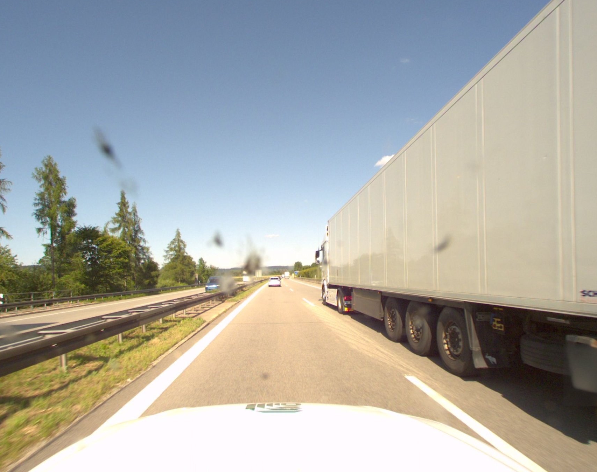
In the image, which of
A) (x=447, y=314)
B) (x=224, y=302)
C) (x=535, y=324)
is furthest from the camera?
(x=224, y=302)

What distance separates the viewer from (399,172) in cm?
723

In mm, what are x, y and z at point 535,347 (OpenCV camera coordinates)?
(2528, 1198, 3776)

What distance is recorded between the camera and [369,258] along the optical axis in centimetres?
923

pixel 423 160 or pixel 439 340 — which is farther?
pixel 423 160

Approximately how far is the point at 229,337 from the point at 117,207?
4230cm

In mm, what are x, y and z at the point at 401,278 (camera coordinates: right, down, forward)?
(2035, 869, 6947)

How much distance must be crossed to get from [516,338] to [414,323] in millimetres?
2694

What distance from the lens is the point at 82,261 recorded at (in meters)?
29.1

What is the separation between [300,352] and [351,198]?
624cm

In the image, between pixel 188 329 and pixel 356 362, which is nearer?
pixel 356 362

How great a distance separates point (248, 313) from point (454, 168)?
32.5 feet

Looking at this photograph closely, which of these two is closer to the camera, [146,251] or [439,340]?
[439,340]

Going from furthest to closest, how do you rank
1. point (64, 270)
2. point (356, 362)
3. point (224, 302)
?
point (64, 270), point (224, 302), point (356, 362)

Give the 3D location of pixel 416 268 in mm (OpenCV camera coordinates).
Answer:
(2103, 598, 6321)

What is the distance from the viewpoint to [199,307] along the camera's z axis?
1480cm

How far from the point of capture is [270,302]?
1857cm

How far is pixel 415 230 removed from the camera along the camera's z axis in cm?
638

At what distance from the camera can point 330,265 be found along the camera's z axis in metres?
15.1

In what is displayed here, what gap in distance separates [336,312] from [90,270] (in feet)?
100

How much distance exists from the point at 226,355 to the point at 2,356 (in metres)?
3.51

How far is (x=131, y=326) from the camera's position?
672 cm

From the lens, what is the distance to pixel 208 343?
24.0 feet
